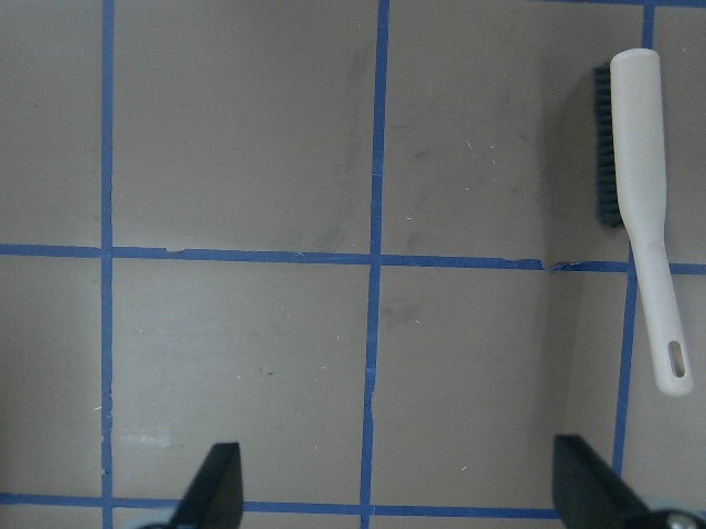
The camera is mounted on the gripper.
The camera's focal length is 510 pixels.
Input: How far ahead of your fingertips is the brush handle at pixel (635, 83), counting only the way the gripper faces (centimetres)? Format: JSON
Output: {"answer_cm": 26.5}
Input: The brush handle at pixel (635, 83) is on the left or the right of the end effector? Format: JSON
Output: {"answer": "right"}
